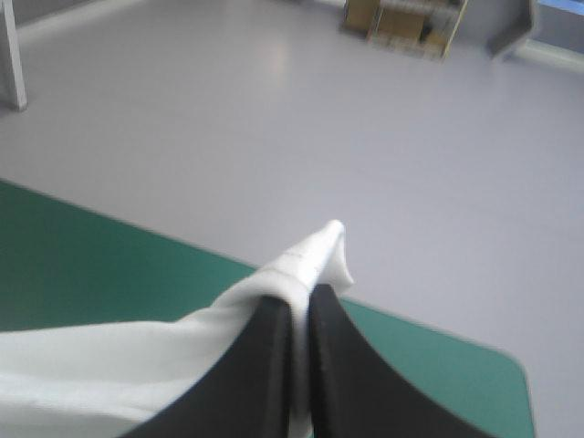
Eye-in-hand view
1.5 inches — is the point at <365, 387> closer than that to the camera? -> No
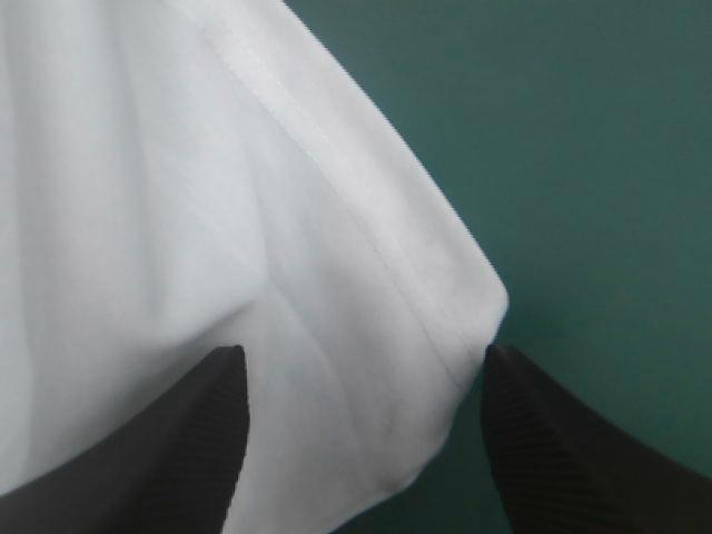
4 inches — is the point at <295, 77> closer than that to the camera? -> No
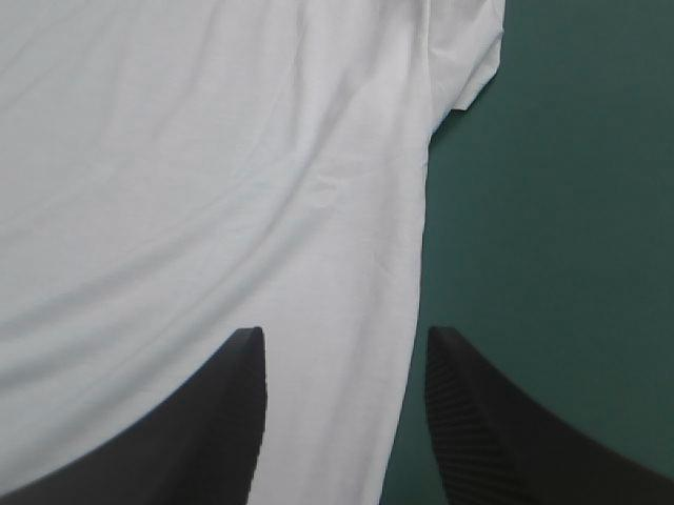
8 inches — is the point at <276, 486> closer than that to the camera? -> No
